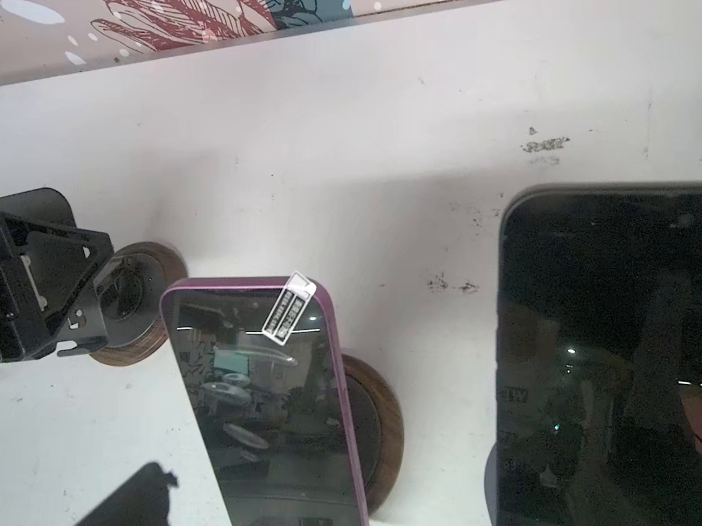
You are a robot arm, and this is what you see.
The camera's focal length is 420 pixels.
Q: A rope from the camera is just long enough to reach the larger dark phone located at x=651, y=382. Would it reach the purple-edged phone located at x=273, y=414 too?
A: no
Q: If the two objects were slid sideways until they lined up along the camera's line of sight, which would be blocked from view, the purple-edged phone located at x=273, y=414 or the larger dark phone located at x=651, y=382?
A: the purple-edged phone
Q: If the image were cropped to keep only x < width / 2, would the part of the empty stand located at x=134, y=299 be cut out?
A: no
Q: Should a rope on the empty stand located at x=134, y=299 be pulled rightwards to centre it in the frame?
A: yes
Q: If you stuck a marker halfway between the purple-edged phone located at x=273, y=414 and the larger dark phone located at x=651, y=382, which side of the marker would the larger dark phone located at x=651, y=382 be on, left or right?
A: right
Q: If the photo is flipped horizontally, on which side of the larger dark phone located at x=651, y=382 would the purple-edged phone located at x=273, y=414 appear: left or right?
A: right
